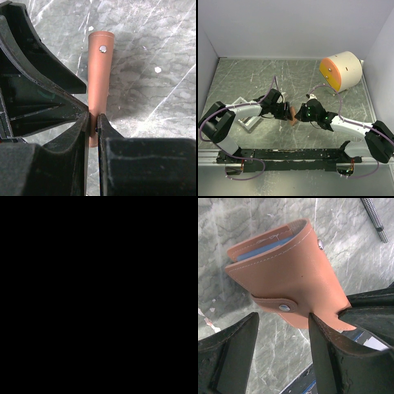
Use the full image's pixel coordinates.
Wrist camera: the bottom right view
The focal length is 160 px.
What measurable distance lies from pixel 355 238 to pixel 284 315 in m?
0.160

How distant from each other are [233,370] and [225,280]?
78 millimetres

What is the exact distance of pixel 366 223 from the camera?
234mm

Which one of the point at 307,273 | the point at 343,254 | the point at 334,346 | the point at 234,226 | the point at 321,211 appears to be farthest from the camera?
the point at 343,254

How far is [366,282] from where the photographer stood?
0.994 feet

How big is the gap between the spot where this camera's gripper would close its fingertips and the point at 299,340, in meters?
0.102

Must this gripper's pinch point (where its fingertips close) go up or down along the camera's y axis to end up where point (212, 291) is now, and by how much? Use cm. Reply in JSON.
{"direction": "up", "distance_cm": 2.4}

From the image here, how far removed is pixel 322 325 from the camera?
10.9 centimetres

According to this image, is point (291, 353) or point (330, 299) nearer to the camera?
point (330, 299)

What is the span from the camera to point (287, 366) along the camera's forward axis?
245mm

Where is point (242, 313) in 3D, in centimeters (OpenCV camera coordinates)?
(-5.4, 1.8, 15.9)

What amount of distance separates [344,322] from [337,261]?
0.360ft

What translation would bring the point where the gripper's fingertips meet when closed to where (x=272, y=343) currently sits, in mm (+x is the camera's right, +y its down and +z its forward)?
(-25, 42, 55)

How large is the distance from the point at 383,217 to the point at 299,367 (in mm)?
279

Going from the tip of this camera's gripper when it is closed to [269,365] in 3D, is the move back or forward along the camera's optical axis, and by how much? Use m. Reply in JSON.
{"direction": "forward", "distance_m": 0.067}

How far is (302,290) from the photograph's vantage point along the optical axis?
11.5 cm

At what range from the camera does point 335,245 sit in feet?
0.687

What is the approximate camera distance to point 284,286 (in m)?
0.115

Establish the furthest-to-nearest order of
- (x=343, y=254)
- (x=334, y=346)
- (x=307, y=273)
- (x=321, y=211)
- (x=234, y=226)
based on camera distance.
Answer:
(x=343, y=254)
(x=321, y=211)
(x=234, y=226)
(x=307, y=273)
(x=334, y=346)

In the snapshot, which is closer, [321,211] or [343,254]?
[321,211]

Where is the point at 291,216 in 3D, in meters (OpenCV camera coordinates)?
(-0.004, -0.076, 0.154)

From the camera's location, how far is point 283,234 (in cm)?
10.2

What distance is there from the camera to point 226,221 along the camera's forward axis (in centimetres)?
12.0

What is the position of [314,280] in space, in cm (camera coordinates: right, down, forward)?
(1.2, -1.0, 10.6)

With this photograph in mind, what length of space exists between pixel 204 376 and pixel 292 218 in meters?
0.147

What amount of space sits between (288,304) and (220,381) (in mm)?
72
